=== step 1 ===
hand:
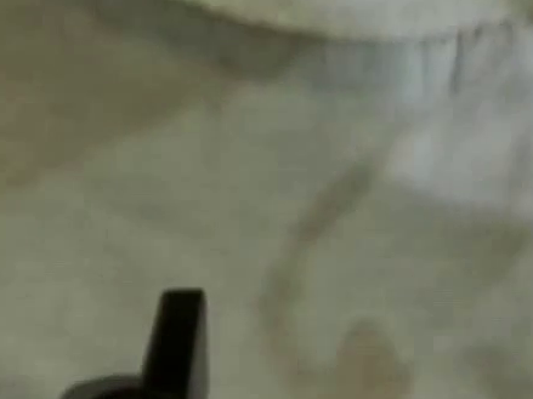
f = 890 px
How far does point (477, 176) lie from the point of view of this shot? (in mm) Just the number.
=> 280
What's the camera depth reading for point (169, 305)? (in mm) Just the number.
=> 149
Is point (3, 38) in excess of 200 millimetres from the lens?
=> yes
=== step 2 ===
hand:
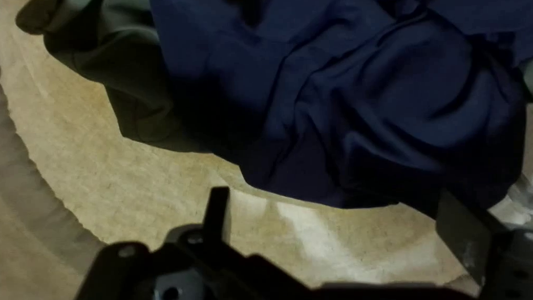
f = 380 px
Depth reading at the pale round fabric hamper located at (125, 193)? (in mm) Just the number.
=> 292
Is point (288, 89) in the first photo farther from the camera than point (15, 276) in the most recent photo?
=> yes
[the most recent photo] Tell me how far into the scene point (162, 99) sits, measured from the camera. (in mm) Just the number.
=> 268
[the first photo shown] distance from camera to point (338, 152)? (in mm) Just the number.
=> 288
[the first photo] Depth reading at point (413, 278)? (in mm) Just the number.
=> 257
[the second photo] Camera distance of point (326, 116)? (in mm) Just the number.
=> 274
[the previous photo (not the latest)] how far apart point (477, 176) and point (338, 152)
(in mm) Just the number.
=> 45
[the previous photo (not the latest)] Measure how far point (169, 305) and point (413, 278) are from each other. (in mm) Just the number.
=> 123
